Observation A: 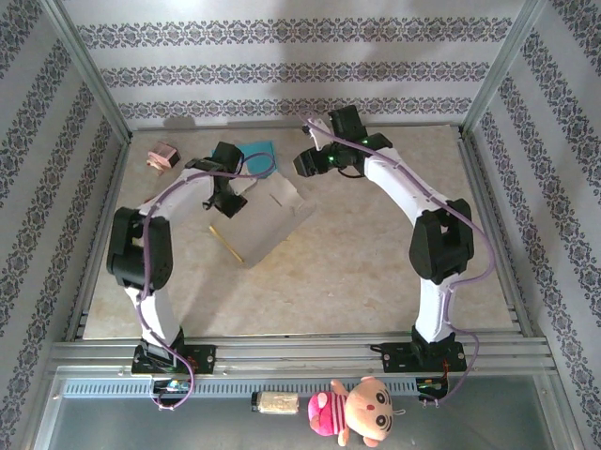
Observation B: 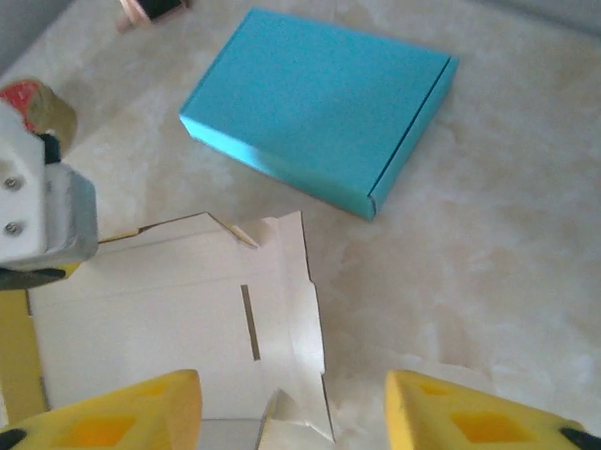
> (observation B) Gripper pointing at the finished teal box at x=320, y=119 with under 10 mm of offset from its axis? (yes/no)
no
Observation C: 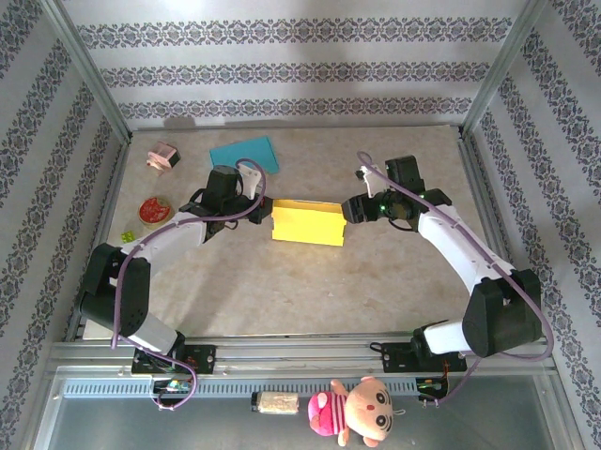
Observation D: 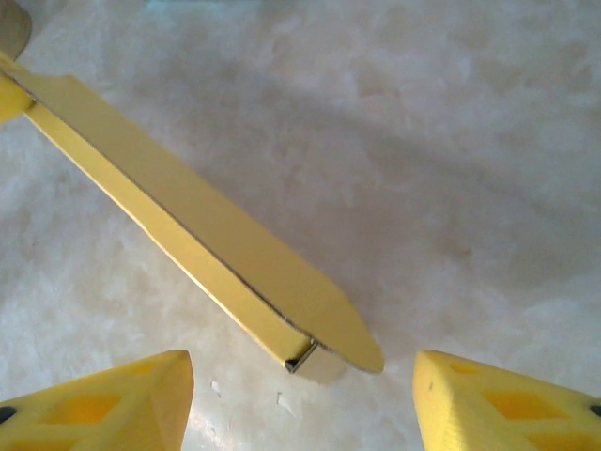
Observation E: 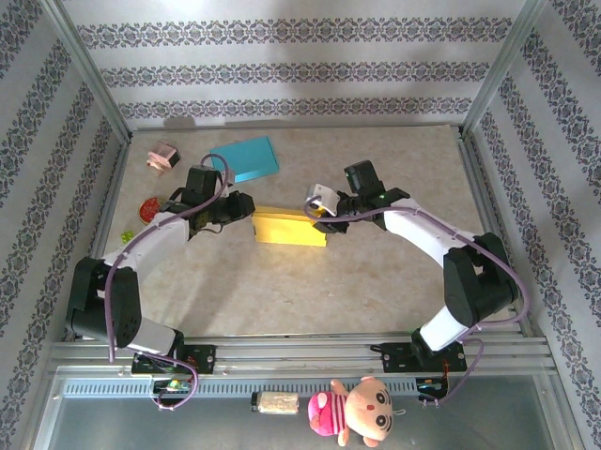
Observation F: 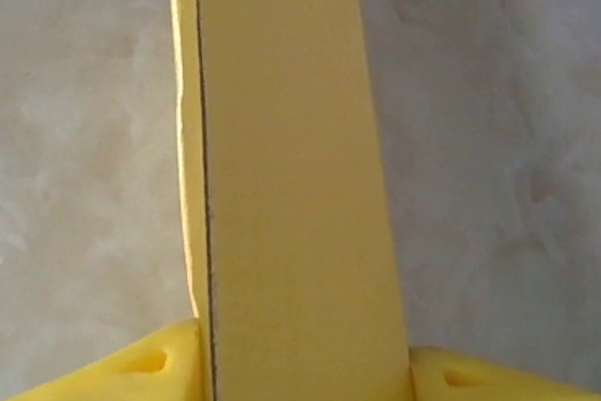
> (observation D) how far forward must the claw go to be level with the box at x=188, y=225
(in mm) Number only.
53
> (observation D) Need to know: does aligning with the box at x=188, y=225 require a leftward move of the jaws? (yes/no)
yes
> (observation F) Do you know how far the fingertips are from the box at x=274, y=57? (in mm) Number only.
46
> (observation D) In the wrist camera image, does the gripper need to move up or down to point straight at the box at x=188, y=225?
up
